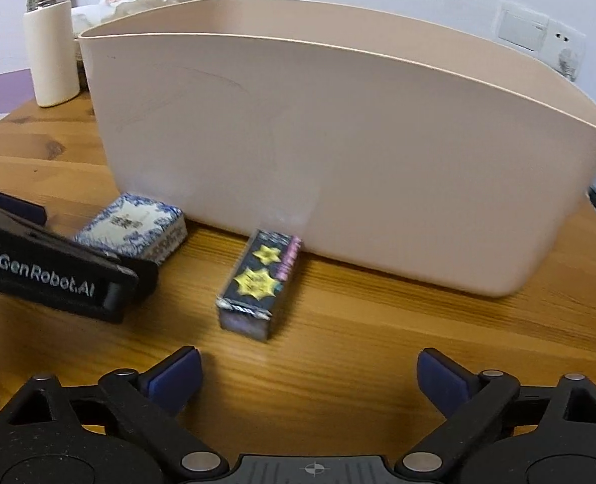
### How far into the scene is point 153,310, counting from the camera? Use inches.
7.0 inches

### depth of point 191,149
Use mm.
177 millimetres

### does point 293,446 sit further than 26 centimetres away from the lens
no

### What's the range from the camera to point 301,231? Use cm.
18.8 centimetres

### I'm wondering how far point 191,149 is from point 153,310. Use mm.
82 millimetres

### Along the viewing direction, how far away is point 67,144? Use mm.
309 millimetres

